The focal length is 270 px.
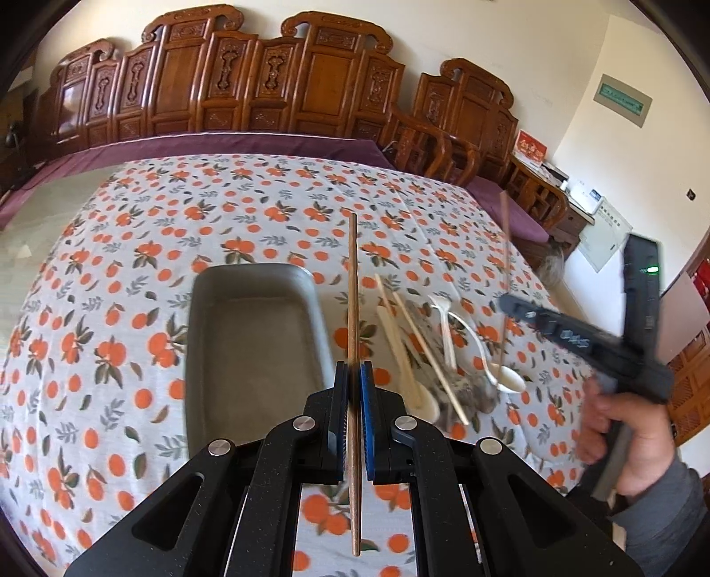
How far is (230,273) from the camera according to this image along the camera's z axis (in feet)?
0.864

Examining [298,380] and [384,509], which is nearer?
[384,509]

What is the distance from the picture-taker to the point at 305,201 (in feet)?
1.533

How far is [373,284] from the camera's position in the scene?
37.2 centimetres

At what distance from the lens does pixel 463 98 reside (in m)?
1.081

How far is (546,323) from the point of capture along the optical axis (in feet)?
0.548

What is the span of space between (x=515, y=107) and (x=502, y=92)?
0.562 ft

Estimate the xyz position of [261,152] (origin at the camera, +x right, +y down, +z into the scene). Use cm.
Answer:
(-33.6, -54.1, 83.9)

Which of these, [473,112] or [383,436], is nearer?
[383,436]

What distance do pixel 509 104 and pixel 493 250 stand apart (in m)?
1.345

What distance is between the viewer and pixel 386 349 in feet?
1.012

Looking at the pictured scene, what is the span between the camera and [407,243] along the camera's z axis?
460mm

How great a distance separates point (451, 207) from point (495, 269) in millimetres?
225

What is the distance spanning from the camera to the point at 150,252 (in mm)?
302

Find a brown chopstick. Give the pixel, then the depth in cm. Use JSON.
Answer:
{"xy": [352, 288], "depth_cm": 16.9}

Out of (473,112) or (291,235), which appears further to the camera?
(473,112)

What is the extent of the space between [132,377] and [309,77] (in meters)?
1.293

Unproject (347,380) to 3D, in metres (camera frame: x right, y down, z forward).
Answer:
(-0.003, 0.033, 0.111)
